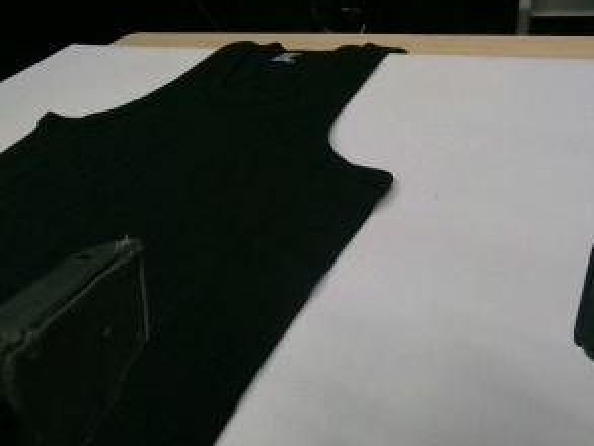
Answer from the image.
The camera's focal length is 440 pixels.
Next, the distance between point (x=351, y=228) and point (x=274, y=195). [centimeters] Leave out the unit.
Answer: 6
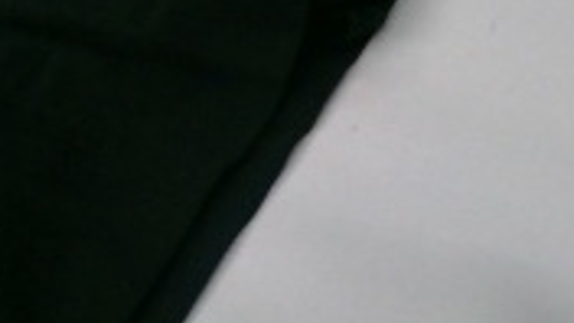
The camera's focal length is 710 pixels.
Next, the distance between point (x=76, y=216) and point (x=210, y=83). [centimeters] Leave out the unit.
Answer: 6
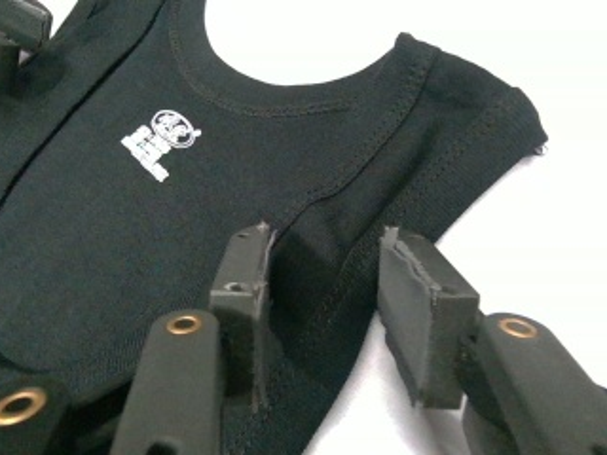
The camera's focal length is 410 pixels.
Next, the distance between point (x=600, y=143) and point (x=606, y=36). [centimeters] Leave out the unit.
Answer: 4
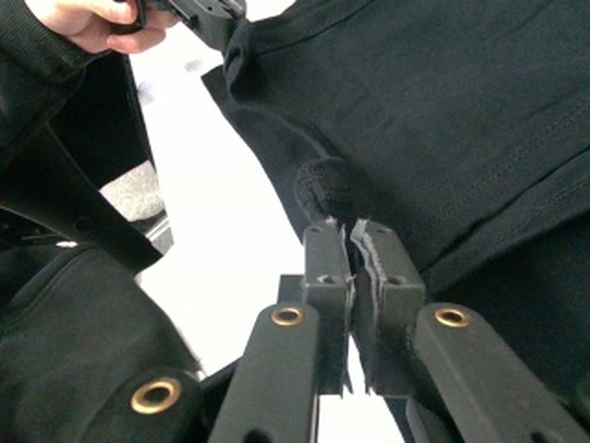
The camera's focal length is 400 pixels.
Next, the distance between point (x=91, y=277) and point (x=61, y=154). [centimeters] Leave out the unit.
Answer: 17
